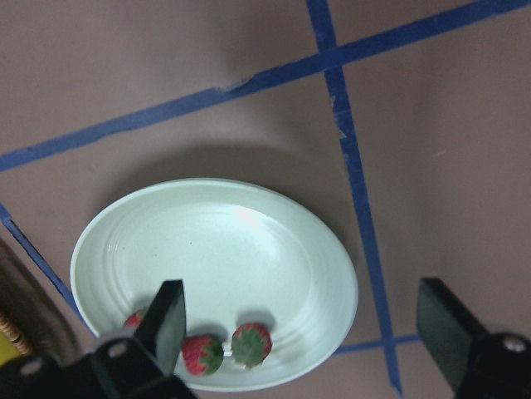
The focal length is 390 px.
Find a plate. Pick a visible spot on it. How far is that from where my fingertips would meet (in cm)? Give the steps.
Where the fingertips would meet: at (299, 292), depth ~ 15.9 cm
Plate: at (250, 241), depth ~ 25.9 cm
Ahead = object depth - fingertip depth = 25.9 - 15.9 = 10.0 cm
Right of the fingertips ~ -2.6 cm
Down from the fingertips ~ -1.0 cm
Distance = sqrt(ahead**2 + right**2 + down**2) = sqrt(10.0**2 + (-2.6)**2 + (-1.0)**2) = 10.4 cm
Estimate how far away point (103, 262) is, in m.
0.262
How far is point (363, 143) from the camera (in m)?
0.228
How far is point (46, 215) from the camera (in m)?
0.261
